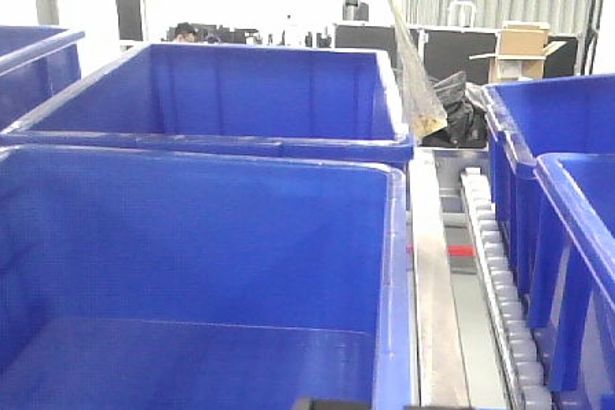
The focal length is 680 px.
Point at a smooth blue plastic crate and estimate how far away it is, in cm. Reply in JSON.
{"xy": [183, 96], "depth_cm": 100.1}
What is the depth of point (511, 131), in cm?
71.0
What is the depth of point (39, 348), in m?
0.579
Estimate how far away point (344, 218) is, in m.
0.570
